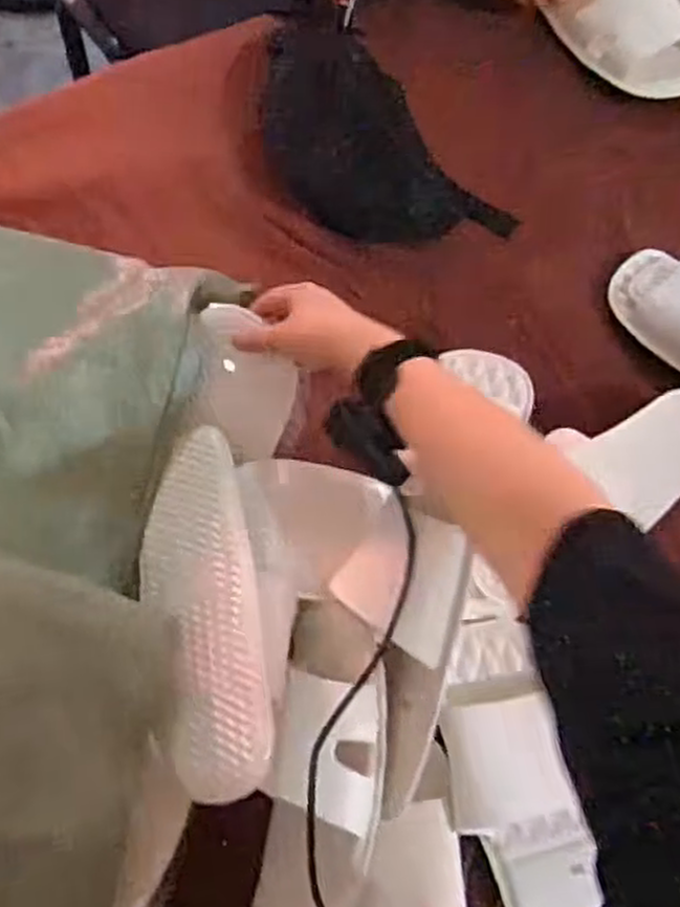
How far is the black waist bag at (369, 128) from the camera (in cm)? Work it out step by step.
Endpoints: (310, 9), (505, 237)
Actual span ~ 30.8 cm
Span in pixels = sqrt((505 - 310)**2 + (237 - 9)**2) = 300 px
Focal length ~ 830 px
Distance from the camera = focal length * actual span / span in pixels = 830 * 30.8 / 300 = 85.2 cm
